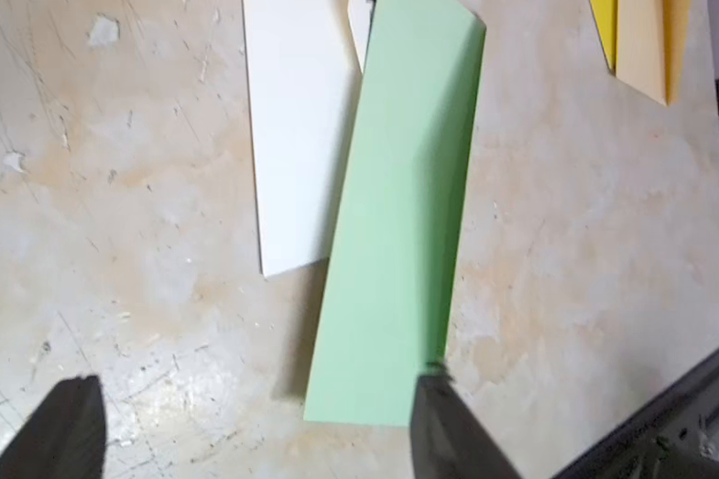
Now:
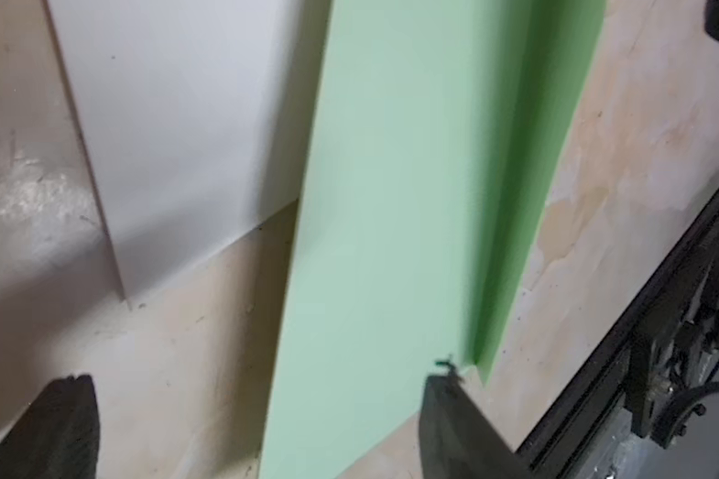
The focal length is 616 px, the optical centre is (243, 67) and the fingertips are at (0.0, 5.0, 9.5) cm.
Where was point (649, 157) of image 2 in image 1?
[562, 339]
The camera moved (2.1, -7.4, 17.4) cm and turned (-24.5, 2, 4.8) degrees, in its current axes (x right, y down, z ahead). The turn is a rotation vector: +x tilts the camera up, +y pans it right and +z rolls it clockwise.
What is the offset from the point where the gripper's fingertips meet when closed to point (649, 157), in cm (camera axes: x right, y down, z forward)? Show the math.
Same point in image 1: (562, 339)
Lens distortion: small
Without the rotation = (562, 339) rotated by (24.5, -2, -4.8) degrees = (521, 34)
Shift in x = 521 - 649 = -128 px
Pixels from centre = 521 - 243 = 278 px
Depth = (focal length × move right - pixels from centre × move ahead) / shift = (616 × 2.1 - 278 × 17.4) / (-128) = (1293.6 - 4837.2) / (-128) = -3543.6 / (-128) = 27.7 cm
Right of the camera ≈ 18.3 cm
Down from the camera ≈ 3.8 cm
From the fingertips = (right, down, depth) - fingertips = (18.3, 3.8, 27.7) - (0.0, 5.0, 9.5) = (18.3, -1.2, 18.2) cm
Between the fingers? no
